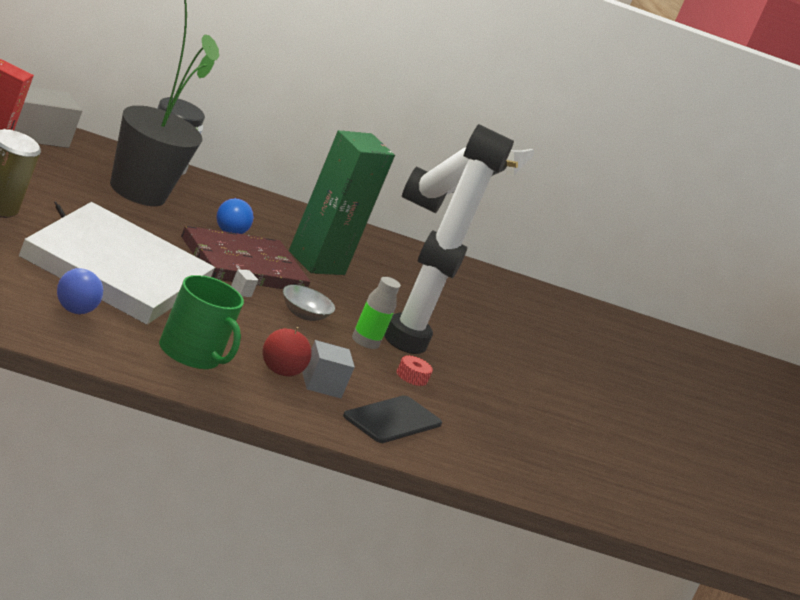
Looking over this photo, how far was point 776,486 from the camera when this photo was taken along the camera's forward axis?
174.12 inches

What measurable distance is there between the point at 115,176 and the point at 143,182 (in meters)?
0.05

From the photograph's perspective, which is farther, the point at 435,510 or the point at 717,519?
the point at 435,510

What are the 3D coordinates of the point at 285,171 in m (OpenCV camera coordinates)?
(-0.186, -0.209, 4.718)

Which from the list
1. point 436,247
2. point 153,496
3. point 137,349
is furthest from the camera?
point 153,496

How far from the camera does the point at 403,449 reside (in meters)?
4.05

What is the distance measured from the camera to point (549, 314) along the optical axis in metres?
4.68

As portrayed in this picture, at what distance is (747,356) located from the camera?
484.8cm

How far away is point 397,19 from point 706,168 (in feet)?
1.89

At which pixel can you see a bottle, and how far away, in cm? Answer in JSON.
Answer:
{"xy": [377, 314], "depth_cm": 428.1}

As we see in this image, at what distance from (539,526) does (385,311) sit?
440 millimetres

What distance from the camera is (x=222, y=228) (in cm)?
446.1

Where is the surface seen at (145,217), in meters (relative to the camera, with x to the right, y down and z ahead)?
(-0.387, -0.126, 4.417)

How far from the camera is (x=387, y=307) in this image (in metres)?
4.28

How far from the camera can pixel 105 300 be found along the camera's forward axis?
410.3 centimetres

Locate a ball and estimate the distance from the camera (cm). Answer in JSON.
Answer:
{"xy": [234, 216], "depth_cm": 444.5}

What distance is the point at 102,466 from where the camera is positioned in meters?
4.93

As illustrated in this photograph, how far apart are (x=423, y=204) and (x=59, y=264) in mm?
610

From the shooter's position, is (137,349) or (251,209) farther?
(251,209)
